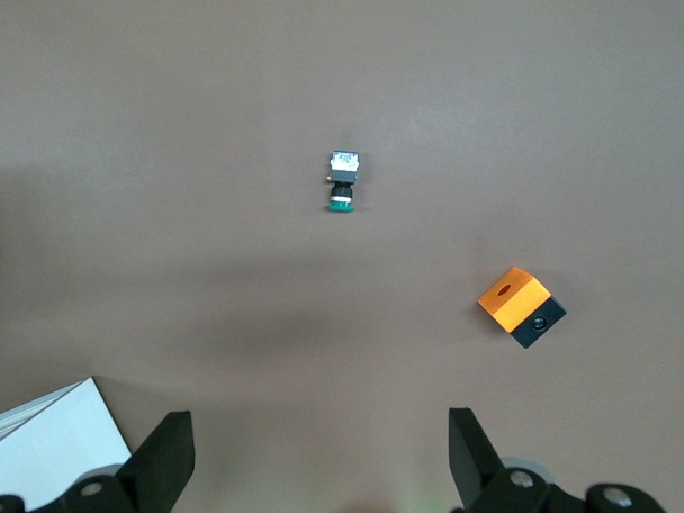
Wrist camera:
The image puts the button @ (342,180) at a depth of 0.574 metres.
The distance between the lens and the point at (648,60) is 0.549 metres.
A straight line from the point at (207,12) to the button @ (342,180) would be 0.281 metres long.
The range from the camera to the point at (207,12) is 0.568 metres.
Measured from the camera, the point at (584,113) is 0.565 metres away.
